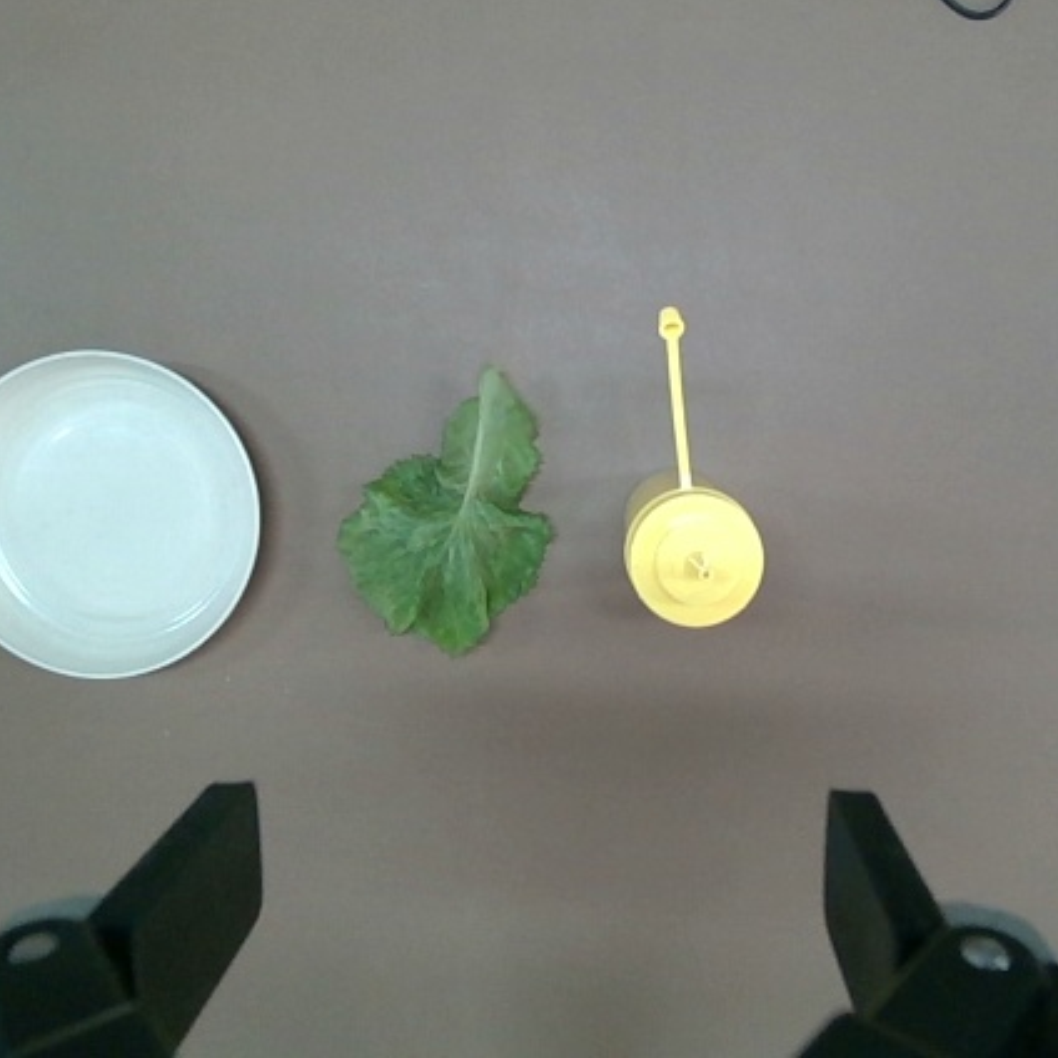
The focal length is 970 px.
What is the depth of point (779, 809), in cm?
61.0
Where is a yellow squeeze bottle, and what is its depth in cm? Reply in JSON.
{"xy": [694, 547], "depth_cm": 42.5}
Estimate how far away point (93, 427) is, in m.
0.59
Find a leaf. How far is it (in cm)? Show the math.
Pixel: (440, 545)
Edges: (375, 610), (537, 451)
Apparent size = sqrt((537 - 375)^2 + (610 - 451)^2) = 227 px
Actual size ≈ 13.9 cm
Depth = focal length * actual size / apparent size = 970 * 13.9 / 227 = 59.4 cm
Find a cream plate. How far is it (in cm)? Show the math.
Pixel: (96, 495)
Edges: (96, 353), (96, 677)
Apparent size = 677 - 353 = 324 px
Actual size ≈ 19.8 cm
Depth = focal length * actual size / apparent size = 970 * 19.8 / 324 = 59.3 cm
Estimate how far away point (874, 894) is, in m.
0.12
